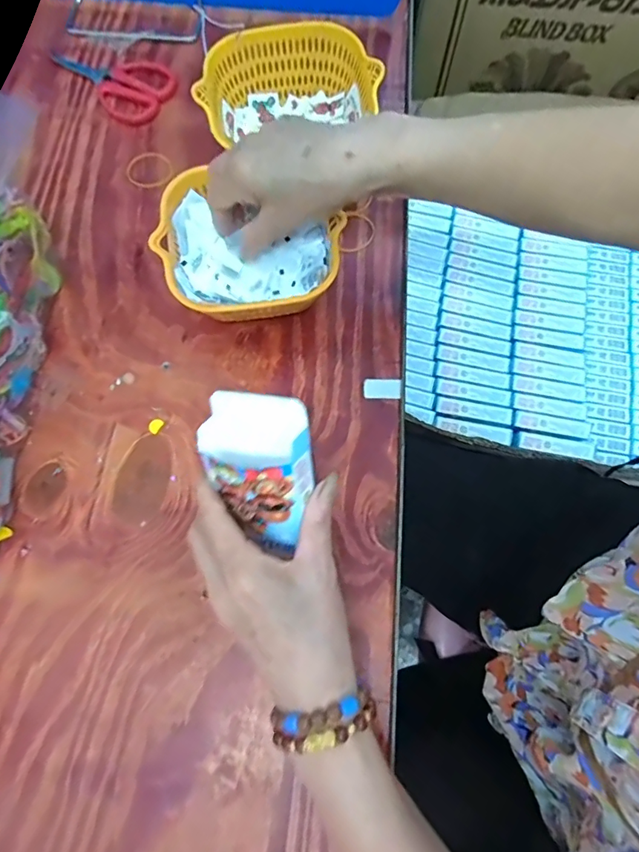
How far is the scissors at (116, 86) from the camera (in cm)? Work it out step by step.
Opposite edges: (56, 64), (172, 73)
Real size parallel to the image plane ≈ 12.3 cm
Size in the image = √((172 - 56)² + (73 - 64)²) = 116 px
Focal length ≈ 460 px
Depth = focal length × real size / size in the image = 460 × 12.3 / 116 = 48.8 cm
